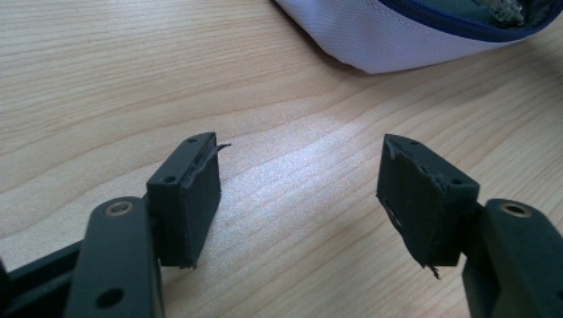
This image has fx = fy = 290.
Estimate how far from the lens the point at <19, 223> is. About 3.3 in from the camera.
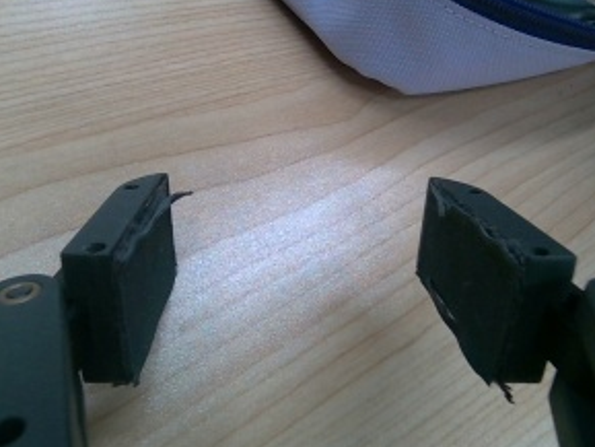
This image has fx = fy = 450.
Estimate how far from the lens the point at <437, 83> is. About 6.0 in from the camera.
